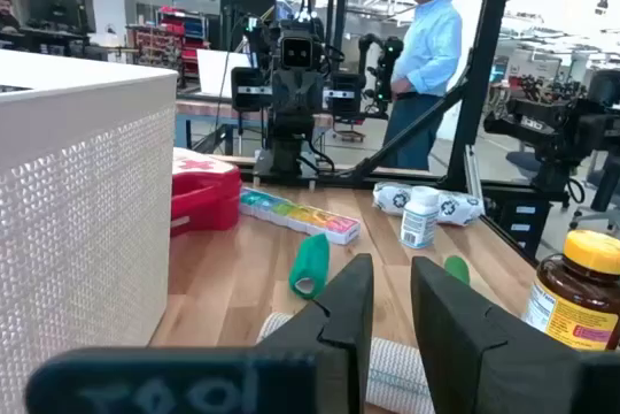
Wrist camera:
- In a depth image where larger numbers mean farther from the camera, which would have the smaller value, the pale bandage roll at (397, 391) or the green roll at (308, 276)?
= the pale bandage roll
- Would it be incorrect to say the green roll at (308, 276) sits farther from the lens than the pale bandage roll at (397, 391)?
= no
